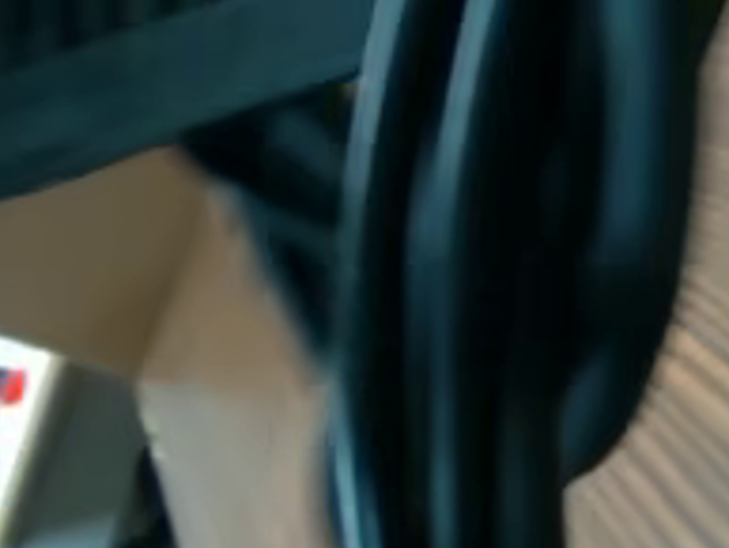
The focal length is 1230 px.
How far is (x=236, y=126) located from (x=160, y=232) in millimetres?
754

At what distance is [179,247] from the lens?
869 mm

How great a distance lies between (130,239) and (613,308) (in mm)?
812

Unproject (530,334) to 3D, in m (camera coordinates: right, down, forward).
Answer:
(0.010, 0.004, 0.070)

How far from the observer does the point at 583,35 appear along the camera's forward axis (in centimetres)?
6.7

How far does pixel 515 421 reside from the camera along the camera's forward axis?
0.231ft

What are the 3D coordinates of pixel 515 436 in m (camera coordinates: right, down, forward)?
(0.009, 0.009, 0.070)

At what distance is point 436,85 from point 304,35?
0.122 feet

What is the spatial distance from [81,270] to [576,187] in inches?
32.43

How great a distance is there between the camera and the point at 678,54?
0.065 metres

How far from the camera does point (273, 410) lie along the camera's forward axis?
2.004 feet

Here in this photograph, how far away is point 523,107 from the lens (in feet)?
0.223

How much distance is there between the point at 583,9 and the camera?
0.220 feet

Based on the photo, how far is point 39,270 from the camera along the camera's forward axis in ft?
2.836

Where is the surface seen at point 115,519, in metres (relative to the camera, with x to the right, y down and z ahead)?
(-0.451, 0.455, 2.300)

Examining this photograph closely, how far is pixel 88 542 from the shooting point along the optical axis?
2.305 meters

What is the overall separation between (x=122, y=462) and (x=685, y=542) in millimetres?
2047
